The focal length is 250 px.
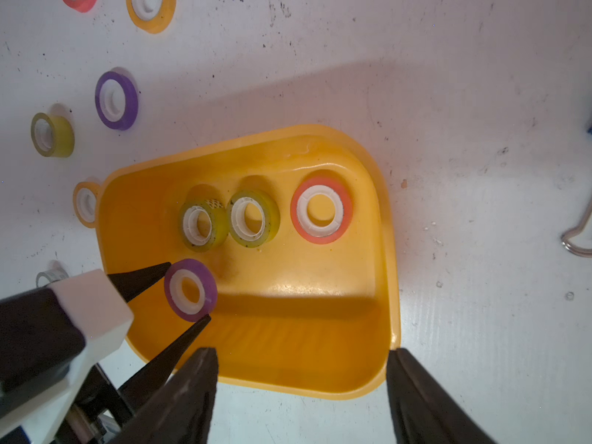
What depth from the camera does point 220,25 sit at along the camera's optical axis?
0.736 ft

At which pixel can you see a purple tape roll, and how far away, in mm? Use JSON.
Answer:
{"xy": [190, 293], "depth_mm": 249}

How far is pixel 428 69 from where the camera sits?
17.0 cm

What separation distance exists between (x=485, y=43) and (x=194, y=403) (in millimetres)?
239

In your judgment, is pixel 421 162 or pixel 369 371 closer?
pixel 369 371

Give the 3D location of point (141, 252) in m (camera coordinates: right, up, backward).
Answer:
(-0.153, -0.028, -0.257)

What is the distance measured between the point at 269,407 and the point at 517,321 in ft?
0.795

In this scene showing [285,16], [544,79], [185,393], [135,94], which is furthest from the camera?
[135,94]

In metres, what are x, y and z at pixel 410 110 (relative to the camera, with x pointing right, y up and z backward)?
(0.084, 0.077, -0.178)

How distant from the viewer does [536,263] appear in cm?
16.2

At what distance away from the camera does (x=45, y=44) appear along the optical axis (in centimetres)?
31.1

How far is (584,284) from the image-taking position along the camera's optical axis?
0.154 meters

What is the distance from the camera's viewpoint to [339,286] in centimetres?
21.7

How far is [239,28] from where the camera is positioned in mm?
218

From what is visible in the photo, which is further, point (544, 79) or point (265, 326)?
point (265, 326)

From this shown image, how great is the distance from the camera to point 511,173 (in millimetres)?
161

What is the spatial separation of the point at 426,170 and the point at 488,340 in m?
0.129

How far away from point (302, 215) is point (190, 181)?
0.122 m
